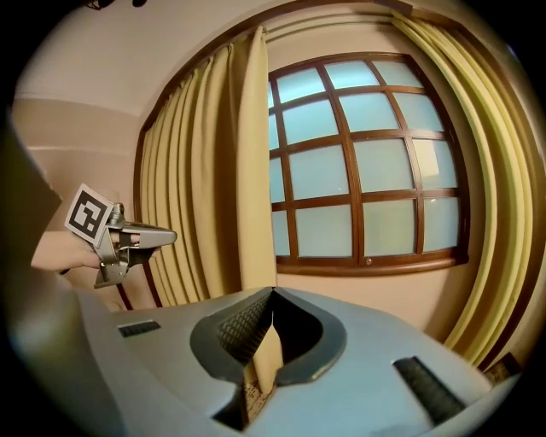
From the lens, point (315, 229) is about 0.522 meters away.
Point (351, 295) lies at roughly 0.463 meters from the camera.
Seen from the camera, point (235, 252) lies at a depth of 0.507 meters.
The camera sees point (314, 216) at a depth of 0.520 meters.
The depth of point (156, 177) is 0.647 meters.
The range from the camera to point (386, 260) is 0.405 meters.
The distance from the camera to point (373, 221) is 0.426 meters.
